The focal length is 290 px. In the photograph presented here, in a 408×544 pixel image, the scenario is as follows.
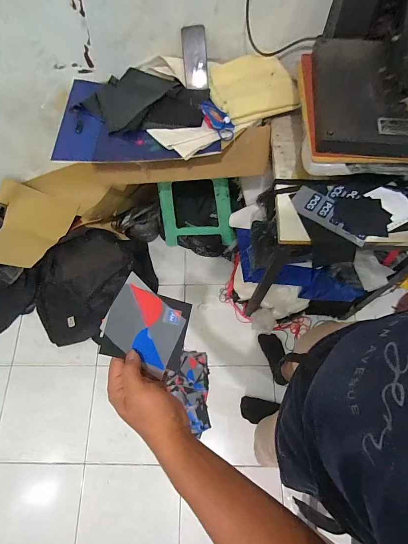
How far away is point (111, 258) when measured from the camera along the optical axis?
1.36 metres

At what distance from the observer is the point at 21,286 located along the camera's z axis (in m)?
1.34

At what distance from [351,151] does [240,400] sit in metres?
0.98

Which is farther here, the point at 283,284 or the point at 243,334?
the point at 243,334

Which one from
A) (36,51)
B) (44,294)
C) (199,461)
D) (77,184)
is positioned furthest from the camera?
(77,184)

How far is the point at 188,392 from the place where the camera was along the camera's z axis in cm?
117.4

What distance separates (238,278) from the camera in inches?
48.42

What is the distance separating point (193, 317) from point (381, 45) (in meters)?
1.07

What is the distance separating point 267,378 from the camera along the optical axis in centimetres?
121.1

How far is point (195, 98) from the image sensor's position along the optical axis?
1.06m

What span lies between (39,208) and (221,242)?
3.294 feet

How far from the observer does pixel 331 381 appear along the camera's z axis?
341mm

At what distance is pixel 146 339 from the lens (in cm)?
34.7

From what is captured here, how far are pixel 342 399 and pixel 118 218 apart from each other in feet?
4.74

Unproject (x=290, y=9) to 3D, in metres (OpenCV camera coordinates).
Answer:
(0.290, -0.861, 1.097)

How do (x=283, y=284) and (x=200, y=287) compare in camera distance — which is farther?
(x=200, y=287)

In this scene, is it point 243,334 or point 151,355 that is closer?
point 151,355

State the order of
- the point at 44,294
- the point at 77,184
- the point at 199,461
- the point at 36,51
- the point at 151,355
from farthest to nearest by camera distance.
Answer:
1. the point at 77,184
2. the point at 44,294
3. the point at 36,51
4. the point at 151,355
5. the point at 199,461

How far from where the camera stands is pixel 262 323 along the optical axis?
122.5 centimetres

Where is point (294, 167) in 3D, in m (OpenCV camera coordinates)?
(0.275, -0.302, 0.925)

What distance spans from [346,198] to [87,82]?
97.5 centimetres

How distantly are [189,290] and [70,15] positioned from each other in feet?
3.33

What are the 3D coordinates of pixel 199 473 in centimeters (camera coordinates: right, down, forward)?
(-0.4, 20.6, 26.4)
